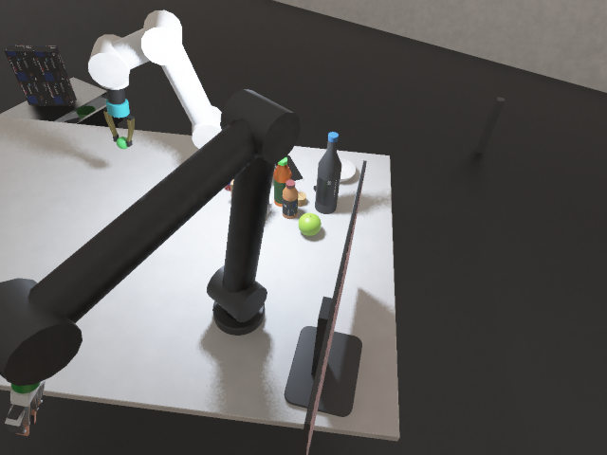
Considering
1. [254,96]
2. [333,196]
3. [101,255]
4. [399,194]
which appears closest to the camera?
[101,255]

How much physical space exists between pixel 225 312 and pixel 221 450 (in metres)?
0.888

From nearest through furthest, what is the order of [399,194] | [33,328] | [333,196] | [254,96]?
[33,328] < [254,96] < [333,196] < [399,194]

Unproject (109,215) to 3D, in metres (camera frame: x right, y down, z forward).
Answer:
(-0.646, -0.039, 1.493)

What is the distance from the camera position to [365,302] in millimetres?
1299

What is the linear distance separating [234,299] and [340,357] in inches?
12.50

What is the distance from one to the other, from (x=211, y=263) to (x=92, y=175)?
0.620 meters

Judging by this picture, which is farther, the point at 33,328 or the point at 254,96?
the point at 254,96

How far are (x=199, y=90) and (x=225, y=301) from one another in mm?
692

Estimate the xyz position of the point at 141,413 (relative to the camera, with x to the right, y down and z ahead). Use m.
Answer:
(-0.676, 0.780, 1.875)

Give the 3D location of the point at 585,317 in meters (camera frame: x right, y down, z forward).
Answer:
(1.445, 0.459, 2.295)

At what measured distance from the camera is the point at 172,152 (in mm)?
1736

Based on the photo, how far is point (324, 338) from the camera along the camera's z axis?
2.344 feet

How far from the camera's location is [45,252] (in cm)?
137.5

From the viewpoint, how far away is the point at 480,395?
198.8cm

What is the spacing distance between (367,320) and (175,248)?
630 millimetres

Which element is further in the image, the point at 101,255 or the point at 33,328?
the point at 101,255

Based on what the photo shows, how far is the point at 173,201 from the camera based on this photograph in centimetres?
75.4

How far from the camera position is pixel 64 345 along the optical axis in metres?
0.662

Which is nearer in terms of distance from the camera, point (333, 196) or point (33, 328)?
point (33, 328)

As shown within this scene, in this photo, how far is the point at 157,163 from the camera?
168.6 centimetres

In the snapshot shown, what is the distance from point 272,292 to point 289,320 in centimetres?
10.7

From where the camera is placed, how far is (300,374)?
1.131 metres
